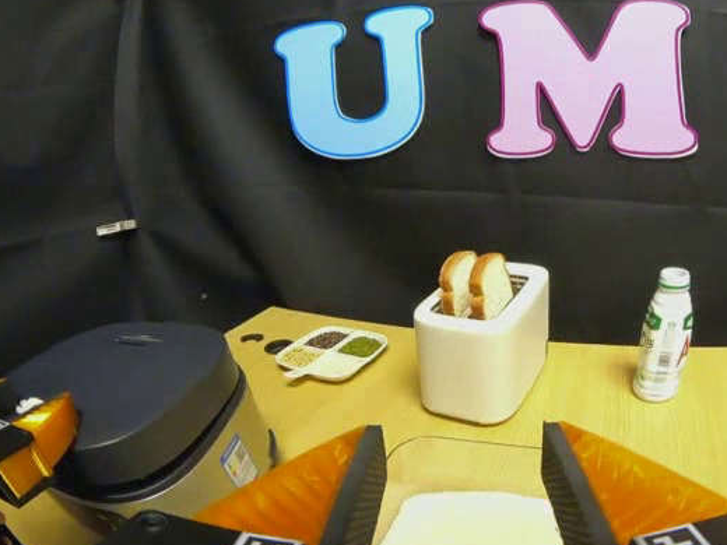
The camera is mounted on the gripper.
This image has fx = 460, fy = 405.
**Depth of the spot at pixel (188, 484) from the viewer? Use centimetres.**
Somewhere near 28.0 centimeters.

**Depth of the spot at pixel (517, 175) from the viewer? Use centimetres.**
Somewhere near 72.2 centimeters.

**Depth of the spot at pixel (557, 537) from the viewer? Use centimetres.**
Somewhere near 30.7 centimeters.

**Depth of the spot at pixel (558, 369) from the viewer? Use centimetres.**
Somewhere near 63.0 centimeters.

